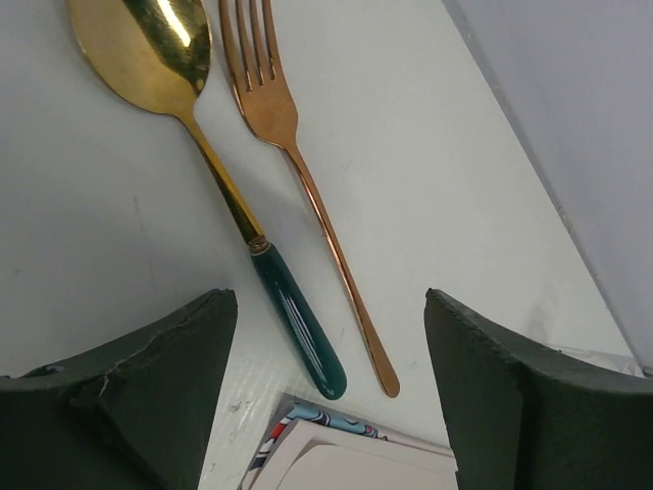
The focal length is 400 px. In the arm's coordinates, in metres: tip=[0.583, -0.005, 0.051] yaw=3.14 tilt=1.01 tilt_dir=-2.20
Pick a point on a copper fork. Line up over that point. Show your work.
Copper fork: pixel (307, 184)
Where the gripper would land: (295, 289)
Offset right in the image ≈ 0.009 m
Offset up in the image ≈ 0.042 m
Image right, in the arm's axes = (cos(yaw), sin(yaw)) = (cos(3.14), sin(3.14)) = (-1.000, 0.002)
Image up, in the arm's axes = (-sin(yaw), cos(yaw)) = (-0.002, -1.000)
Move = offset right · image right + offset up · image up = 0.009 · (-1.000, 0.002) + 0.042 · (-0.002, -1.000) = (-0.009, -0.042) m
New position = tip + move = (0.583, -0.005) + (-0.009, -0.042) = (0.574, -0.047) m
Distance to move = √((-0.009)² + (-0.042)²) = 0.043 m
Lined up before the move (within 0.02 m)? 0.043 ≥ 0.02, so no
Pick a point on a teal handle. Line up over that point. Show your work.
Teal handle: pixel (298, 320)
Where the gripper would land: (295, 289)
Offset right in the image ≈ 0.002 m
Offset up in the image ≈ -0.014 m
Image right, in the arm's axes = (cos(yaw), sin(yaw)) = (cos(3.14), sin(3.14)) = (-1.000, 0.002)
Image up, in the arm's axes = (-sin(yaw), cos(yaw)) = (-0.002, -1.000)
Move = offset right · image right + offset up · image up = 0.002 · (-1.000, 0.002) + (-0.014) · (-0.002, -1.000) = (-0.002, 0.014) m
New position = tip + move = (0.583, -0.005) + (-0.002, 0.014) = (0.581, 0.009) m
Distance to move = √((-0.002)² + 0.014²) = 0.014 m
Lined up before the move (within 0.02 m)? 0.014 < 0.02, so yes
